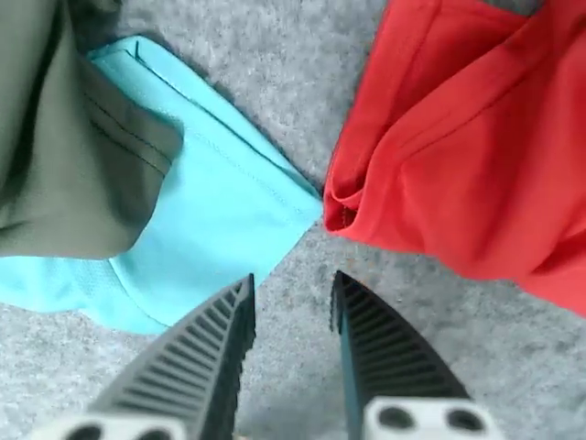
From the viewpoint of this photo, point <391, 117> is 0.177 m away.
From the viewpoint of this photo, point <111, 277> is 0.183 m away.
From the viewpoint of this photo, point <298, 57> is 0.172 m away.
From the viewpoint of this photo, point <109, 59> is 0.161 m away.
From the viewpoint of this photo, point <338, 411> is 0.254 m away.
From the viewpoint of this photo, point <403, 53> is 0.166 m away.
